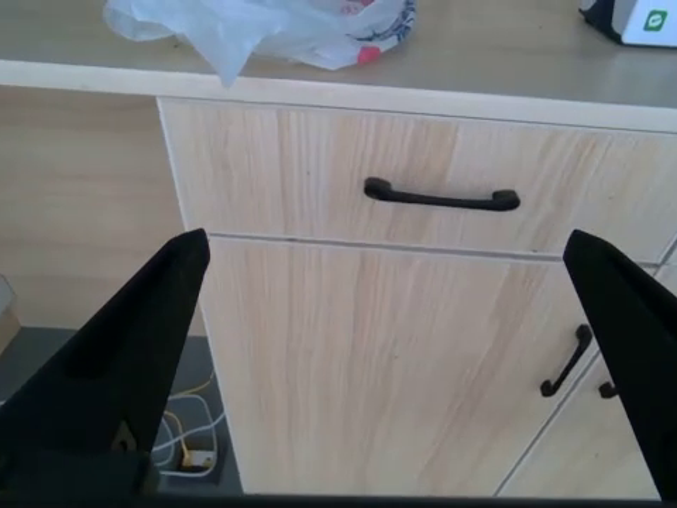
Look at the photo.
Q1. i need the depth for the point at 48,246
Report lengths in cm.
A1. about 105.6 centimeters

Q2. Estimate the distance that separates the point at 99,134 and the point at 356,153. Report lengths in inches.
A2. about 28.6 inches

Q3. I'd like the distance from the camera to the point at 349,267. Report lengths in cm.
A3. about 38.5 centimeters

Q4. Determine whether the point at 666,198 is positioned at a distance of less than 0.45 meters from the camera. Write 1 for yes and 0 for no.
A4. 1

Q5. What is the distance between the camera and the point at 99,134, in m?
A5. about 0.862 meters

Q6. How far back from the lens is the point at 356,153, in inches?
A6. about 12.3 inches

